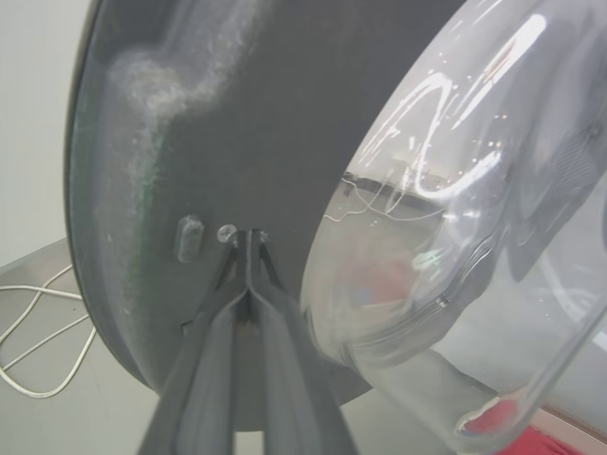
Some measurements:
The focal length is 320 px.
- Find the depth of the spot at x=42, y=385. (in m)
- 0.544 metres.
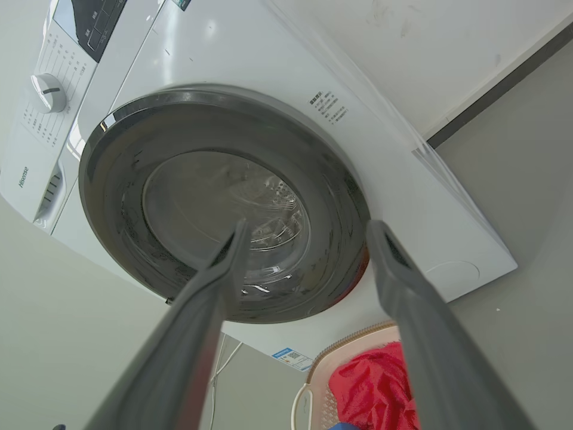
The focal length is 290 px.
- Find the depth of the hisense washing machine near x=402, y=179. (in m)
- 0.435 metres.
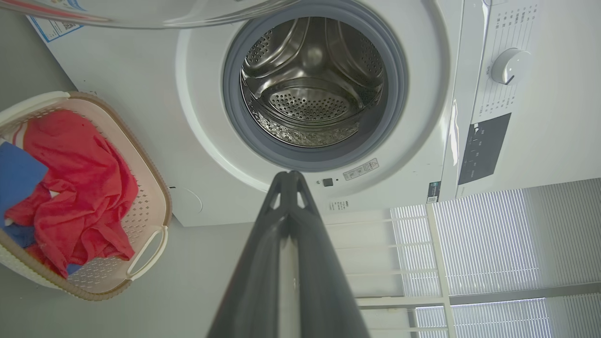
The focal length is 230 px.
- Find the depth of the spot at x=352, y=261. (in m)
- 2.014 metres.
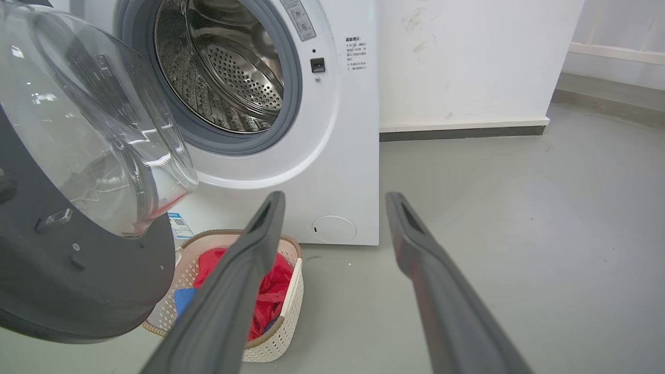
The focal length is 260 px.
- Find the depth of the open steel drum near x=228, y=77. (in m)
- 0.831 metres.
